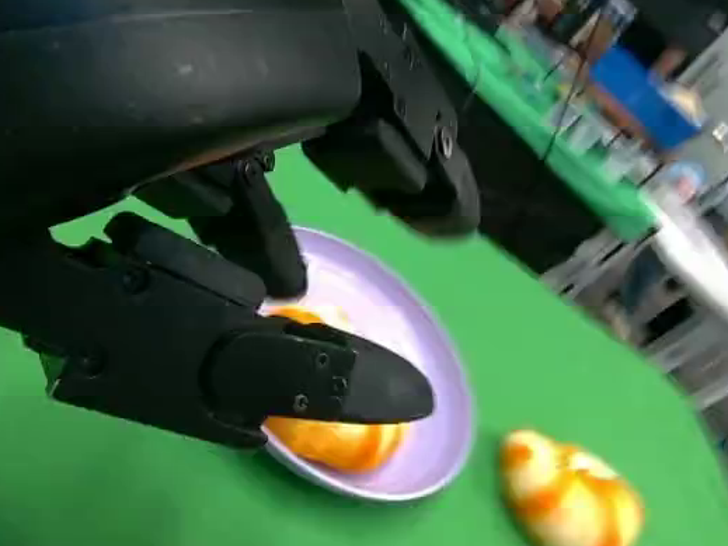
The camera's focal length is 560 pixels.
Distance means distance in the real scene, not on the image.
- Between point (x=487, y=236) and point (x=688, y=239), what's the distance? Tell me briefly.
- Straight-line distance, point (x=487, y=236) to point (x=688, y=239): 58.2 centimetres.
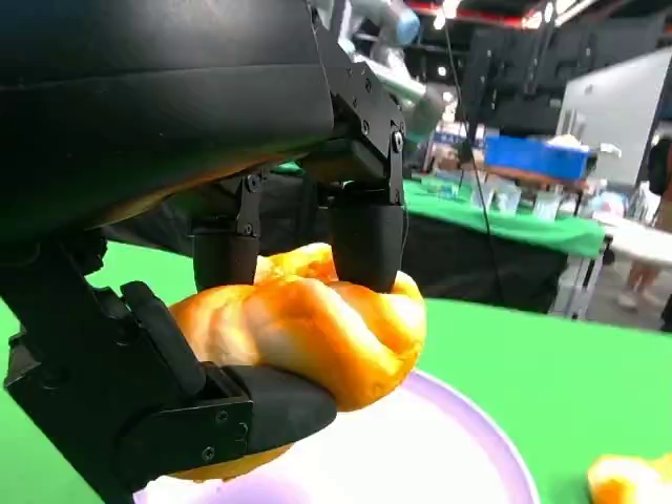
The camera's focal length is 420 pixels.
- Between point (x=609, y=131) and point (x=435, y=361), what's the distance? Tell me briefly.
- Straight-line distance, point (x=609, y=131) to point (x=435, y=361): 120.9 centimetres.
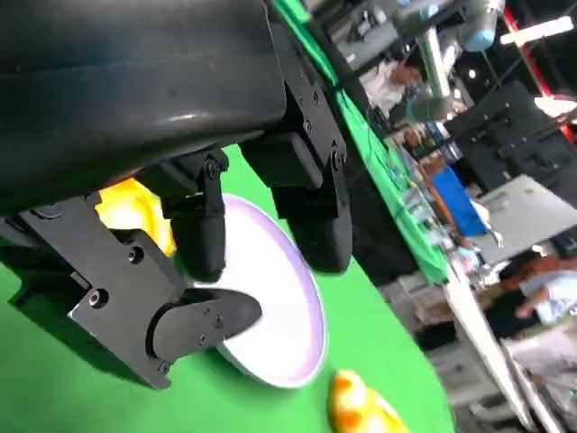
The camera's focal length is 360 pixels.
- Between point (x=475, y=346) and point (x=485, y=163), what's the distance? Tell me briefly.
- Straight-line distance, point (x=475, y=346) to point (x=485, y=163): 149.8 centimetres.
